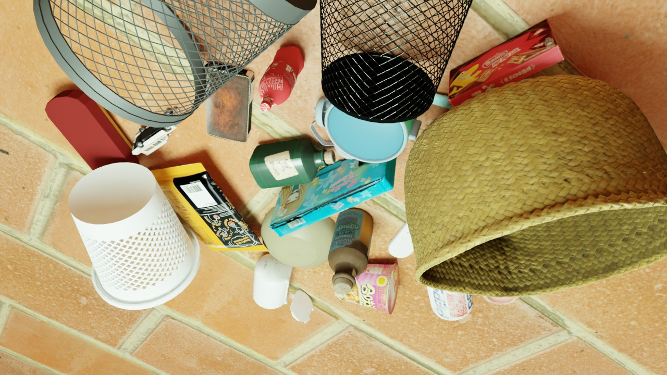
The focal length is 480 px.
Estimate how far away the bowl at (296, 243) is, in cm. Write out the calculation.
Edges: (260, 233), (330, 245)
Physical span ≈ 13.3 cm
Span in pixels = sqrt((330 - 260)^2 + (245 - 233)^2) = 71 px
Depth = focal length * physical span / span in pixels = 480 * 13.3 / 71 = 89.9 cm
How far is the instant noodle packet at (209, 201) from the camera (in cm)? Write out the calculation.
Edges: (151, 170), (266, 251)
Physical span ≈ 26.0 cm
Span in pixels = sqrt((266 - 151)^2 + (251 - 170)^2) = 141 px
Depth = focal length * physical span / span in pixels = 480 * 26.0 / 141 = 88.5 cm
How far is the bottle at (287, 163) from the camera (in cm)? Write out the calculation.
Edges: (249, 168), (335, 156)
Physical span ≈ 13.9 cm
Span in pixels = sqrt((335 - 249)^2 + (168 - 156)^2) = 87 px
Depth = focal length * physical span / span in pixels = 480 * 13.9 / 87 = 76.7 cm
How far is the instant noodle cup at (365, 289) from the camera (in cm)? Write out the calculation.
Edges: (335, 294), (396, 294)
Physical span ≈ 11.8 cm
Span in pixels = 396 - 335 = 61 px
Depth = focal length * physical span / span in pixels = 480 * 11.8 / 61 = 92.9 cm
